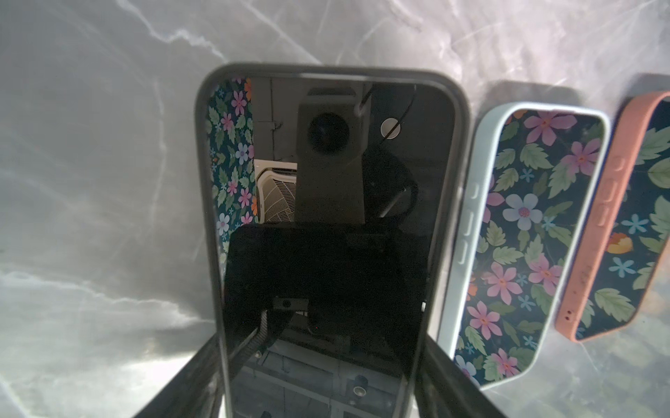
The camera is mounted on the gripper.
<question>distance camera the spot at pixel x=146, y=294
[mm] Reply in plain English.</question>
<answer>Relative to the camera, the spot at pixel x=146, y=294 sits at a depth of 85 millimetres.</answer>
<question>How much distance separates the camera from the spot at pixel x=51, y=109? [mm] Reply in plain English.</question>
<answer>The camera's distance to the spot at pixel x=51, y=109 comes out to 66 millimetres.</answer>
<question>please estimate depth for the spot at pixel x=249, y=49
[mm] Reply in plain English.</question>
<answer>The spot at pixel x=249, y=49 is at a depth of 75 millimetres.</answer>
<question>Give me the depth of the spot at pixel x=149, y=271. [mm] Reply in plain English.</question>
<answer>The spot at pixel x=149, y=271 appears at a camera distance of 84 millimetres.</answer>
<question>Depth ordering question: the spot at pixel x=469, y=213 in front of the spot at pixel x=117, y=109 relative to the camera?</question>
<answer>No</answer>
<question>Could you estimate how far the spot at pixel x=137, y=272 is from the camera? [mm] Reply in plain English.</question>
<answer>In this image, the depth of the spot at pixel x=137, y=272 is roughly 83 millimetres.</answer>
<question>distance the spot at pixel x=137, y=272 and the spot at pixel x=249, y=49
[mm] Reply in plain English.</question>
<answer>From the spot at pixel x=137, y=272 to the spot at pixel x=249, y=49 it is 81 millimetres.</answer>
